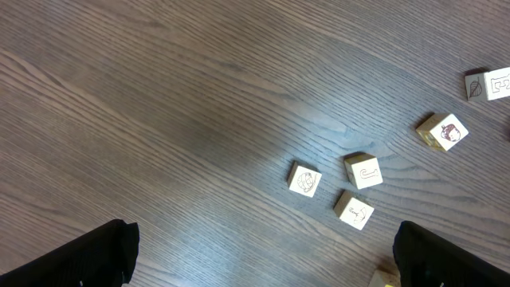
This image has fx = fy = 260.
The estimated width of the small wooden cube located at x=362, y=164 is 3.3 cm.
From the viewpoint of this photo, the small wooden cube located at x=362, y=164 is 28.9 cm away.
